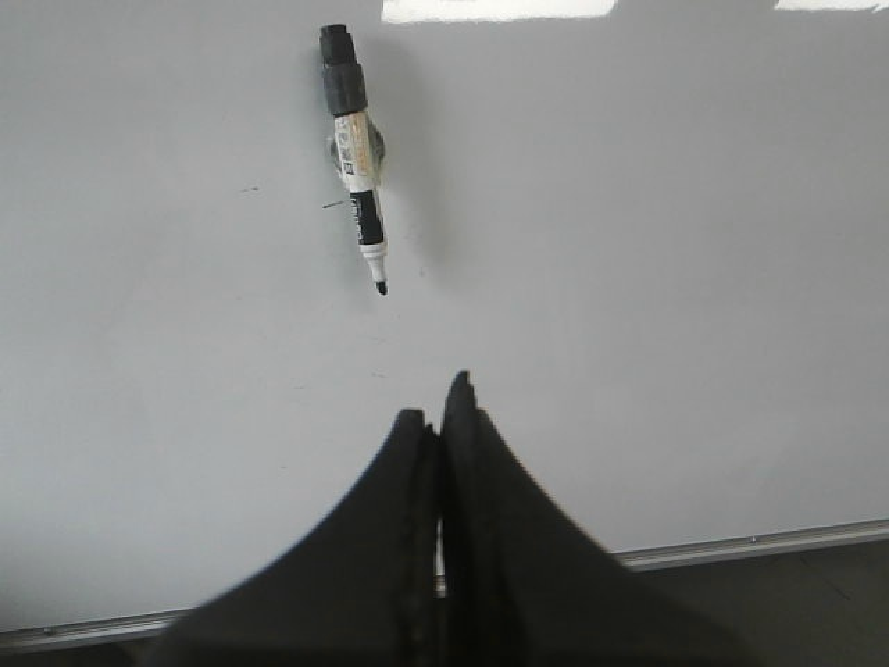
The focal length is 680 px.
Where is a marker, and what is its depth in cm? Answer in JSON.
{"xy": [356, 138], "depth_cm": 34.2}
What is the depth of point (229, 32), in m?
0.338
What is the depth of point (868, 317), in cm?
44.3
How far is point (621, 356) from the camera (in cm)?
44.0
